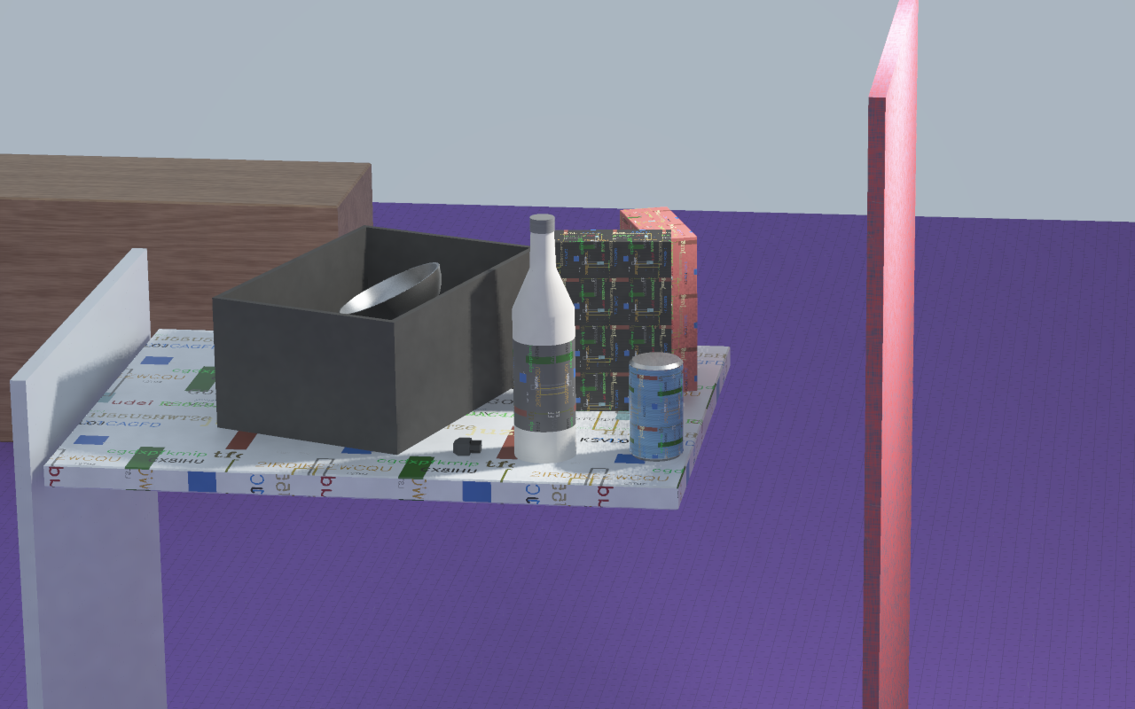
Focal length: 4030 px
What's the z-distance of the plug located at (466, 446) from the camera? I need it in feet. Answer in JSON.
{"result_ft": 16.2}
What's the z-distance of the bottle located at (544, 356) from the camera? I need it in feet. Answer in JSON.
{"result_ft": 16.0}
What's the z-distance of pixel (657, 288) from the camera? I need it in feet. Answer in JSON.
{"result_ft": 16.6}
